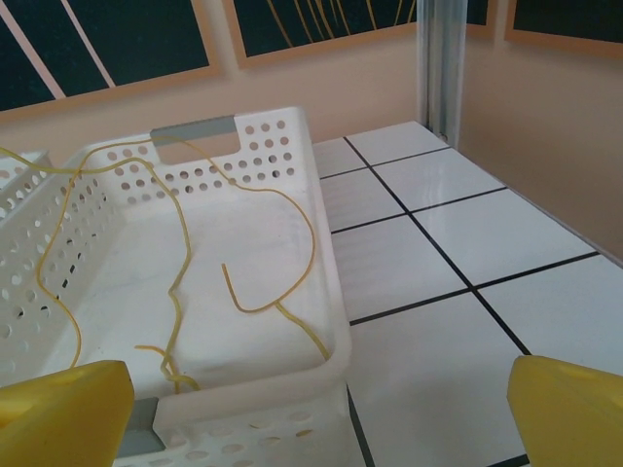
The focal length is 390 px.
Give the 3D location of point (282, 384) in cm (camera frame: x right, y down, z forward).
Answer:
(-0.9, 4.7, 12.1)

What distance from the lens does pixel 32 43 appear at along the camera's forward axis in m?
0.383

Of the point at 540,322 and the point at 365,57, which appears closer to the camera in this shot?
the point at 540,322

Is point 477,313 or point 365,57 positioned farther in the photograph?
point 365,57

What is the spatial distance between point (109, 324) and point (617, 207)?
1.299ft

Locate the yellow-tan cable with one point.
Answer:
(314, 243)

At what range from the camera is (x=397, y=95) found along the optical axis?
0.500 metres

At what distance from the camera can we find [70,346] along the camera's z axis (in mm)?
261

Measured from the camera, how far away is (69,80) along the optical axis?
1.333 feet

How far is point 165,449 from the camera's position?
0.126 m

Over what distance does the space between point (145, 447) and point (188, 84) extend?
1.331 ft

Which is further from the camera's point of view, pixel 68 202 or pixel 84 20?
pixel 84 20

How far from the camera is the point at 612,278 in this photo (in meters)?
0.238

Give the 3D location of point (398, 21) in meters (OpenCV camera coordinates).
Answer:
(0.104, -0.256, 0.453)

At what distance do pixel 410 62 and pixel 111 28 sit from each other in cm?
34.2

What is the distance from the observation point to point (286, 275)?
285mm

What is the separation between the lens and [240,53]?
432 millimetres

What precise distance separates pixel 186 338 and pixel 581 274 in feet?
0.847
